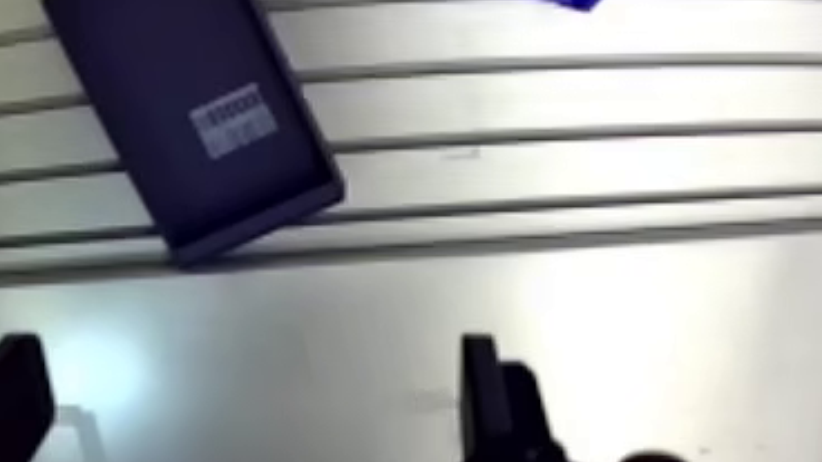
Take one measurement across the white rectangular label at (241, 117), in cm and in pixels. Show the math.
True size ≈ 5.0 cm
Opposite edges: (200, 138), (266, 105)
Size in pixels = √((266 - 200)² + (138 - 105)²) = 74 px
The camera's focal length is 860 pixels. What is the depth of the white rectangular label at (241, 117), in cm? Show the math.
Depth = focal length · true size / size in pixels = 860 · 5.0 / 74 = 58.1 cm
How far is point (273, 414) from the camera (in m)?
0.638
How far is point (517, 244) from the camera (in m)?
0.604
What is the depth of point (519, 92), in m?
0.565
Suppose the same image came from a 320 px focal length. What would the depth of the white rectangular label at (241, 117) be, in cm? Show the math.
Depth = focal length · true size / size in pixels = 320 · 5.0 / 74 = 21.6 cm
